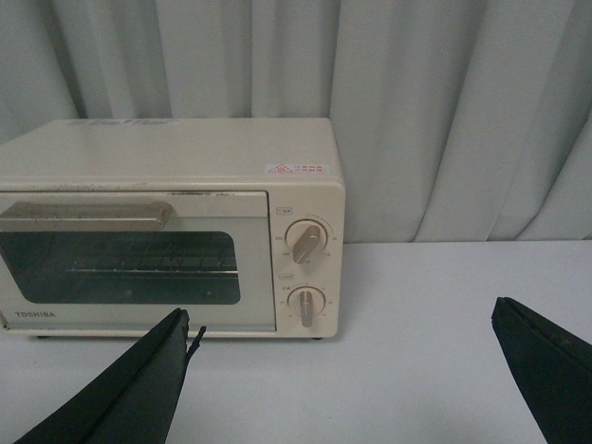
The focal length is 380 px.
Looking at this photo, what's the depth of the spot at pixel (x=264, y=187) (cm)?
The spot at pixel (x=264, y=187) sits about 30.8 centimetres away.
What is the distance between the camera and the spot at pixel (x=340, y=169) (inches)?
I'd estimate 13.2 inches.
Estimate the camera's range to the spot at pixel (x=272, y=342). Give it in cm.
Its depth is about 42.3 centimetres.
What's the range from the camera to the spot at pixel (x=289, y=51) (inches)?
17.1 inches from the camera.
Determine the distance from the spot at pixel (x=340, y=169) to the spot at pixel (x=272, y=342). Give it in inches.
Close to 8.4 inches.
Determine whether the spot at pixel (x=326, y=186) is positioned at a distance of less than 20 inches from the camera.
Yes
